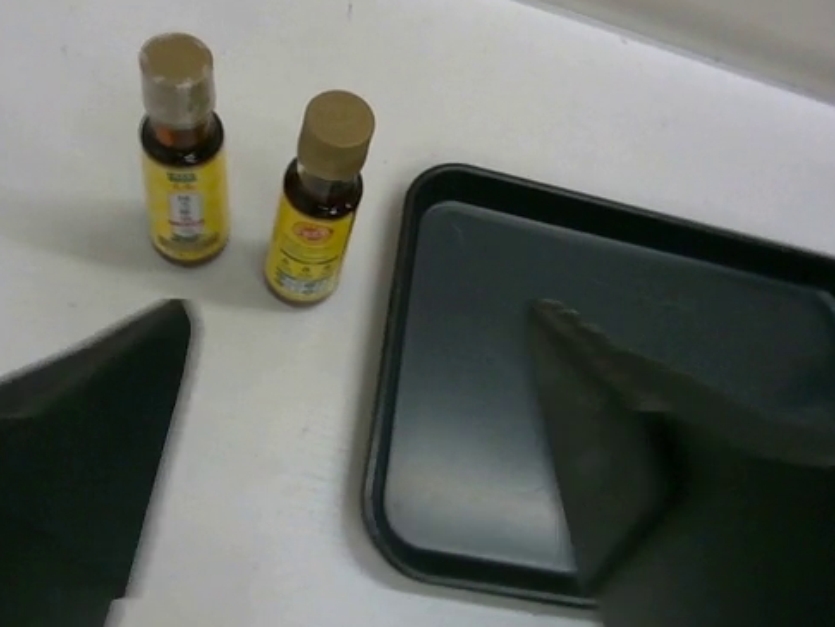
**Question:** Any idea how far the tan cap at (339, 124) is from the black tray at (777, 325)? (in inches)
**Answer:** 14.0 inches.

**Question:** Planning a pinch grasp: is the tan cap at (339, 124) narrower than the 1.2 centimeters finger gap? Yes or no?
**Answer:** No.

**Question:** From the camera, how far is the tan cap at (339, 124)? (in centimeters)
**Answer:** 26.2 centimeters.

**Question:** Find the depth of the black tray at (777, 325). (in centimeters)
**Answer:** 44.9 centimeters.

